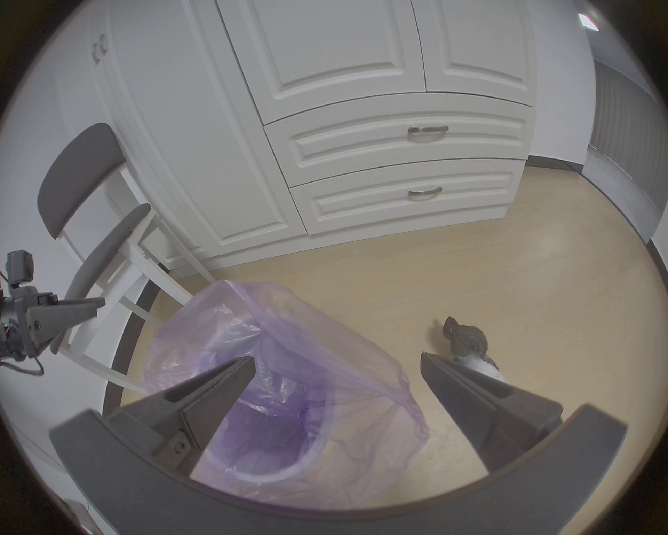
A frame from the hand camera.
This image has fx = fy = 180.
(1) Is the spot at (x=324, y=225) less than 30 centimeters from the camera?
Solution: no
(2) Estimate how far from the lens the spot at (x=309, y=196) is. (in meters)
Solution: Roughly 0.511 meters from the viewpoint.
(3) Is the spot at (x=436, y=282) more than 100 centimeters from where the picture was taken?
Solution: no
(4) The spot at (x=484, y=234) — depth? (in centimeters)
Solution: Estimated at 53.5 centimeters.
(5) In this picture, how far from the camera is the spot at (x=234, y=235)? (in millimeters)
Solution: I'd say 616 millimeters.
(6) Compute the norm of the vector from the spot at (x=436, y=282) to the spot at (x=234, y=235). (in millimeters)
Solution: Roughly 702 millimeters.
